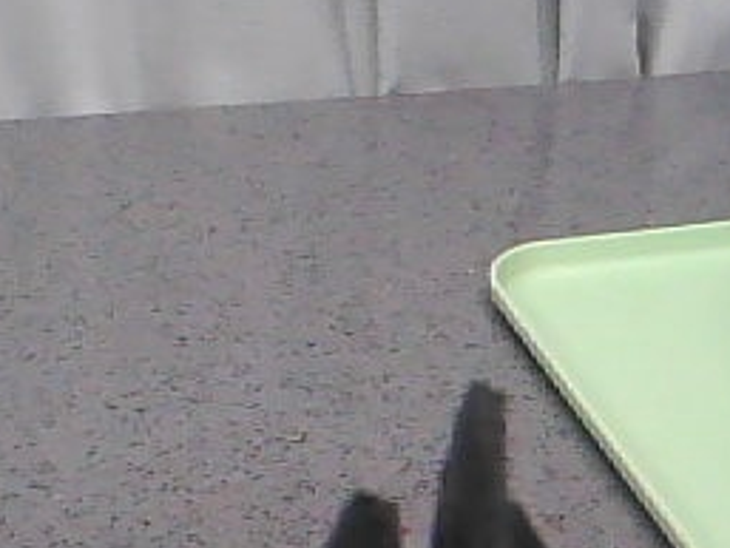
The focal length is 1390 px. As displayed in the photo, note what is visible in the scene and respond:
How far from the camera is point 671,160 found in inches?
27.84

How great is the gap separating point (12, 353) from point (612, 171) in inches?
12.37

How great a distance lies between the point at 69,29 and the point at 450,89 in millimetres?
214

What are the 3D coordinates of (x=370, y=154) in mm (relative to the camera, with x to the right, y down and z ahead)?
(3, -61, 714)

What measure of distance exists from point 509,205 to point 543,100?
155mm

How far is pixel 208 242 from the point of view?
612mm

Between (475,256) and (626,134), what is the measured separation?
182 millimetres

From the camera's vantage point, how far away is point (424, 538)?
1.382 feet

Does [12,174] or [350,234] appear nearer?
[350,234]

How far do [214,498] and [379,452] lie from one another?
0.057 m

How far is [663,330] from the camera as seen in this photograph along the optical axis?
0.534m

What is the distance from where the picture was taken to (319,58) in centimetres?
78.3

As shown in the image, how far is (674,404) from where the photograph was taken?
48.4 cm

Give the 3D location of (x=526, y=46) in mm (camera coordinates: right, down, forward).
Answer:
(94, -132, 807)

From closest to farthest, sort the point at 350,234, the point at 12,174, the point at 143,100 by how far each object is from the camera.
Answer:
the point at 350,234 < the point at 12,174 < the point at 143,100

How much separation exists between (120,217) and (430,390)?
20.6 cm

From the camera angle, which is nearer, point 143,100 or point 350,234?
point 350,234

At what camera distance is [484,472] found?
0.118 metres

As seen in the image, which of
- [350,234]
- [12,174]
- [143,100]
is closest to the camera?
[350,234]

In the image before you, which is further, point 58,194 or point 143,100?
point 143,100

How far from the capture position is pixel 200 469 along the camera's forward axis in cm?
45.2

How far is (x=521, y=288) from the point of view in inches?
22.19

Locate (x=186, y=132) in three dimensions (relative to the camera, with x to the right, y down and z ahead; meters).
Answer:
(-0.094, -0.075, 0.743)
